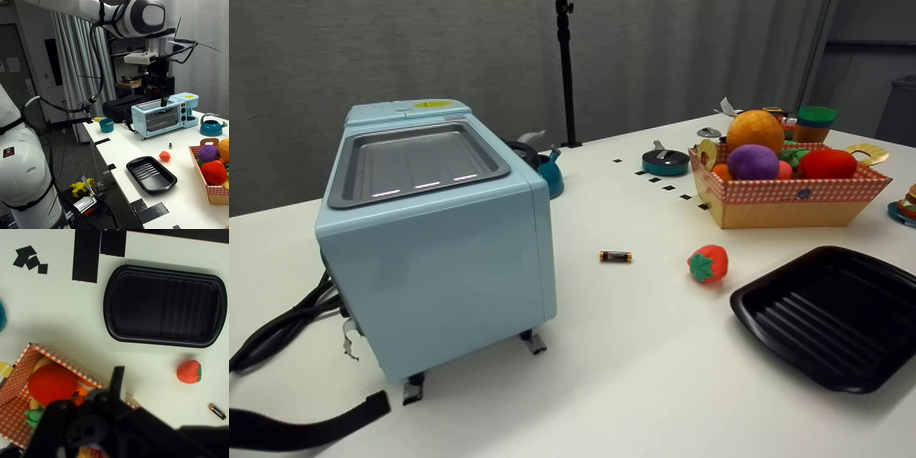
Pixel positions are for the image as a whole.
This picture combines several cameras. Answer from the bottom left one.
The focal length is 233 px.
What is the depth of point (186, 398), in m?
0.56
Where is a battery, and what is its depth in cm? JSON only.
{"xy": [217, 411], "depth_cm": 56.8}
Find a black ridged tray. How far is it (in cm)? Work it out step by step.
Pixel: (141, 306)
Edge pixels: (103, 300), (226, 315)
Size in pixels = √((226 − 103)² + (315 − 300)²) = 124 px
True size ≈ 25.6 cm
Distance = focal length × true size ÷ size in pixels = 233 × 25.6 ÷ 124 = 48.1 cm
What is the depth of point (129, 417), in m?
0.09
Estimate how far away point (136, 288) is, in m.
0.48
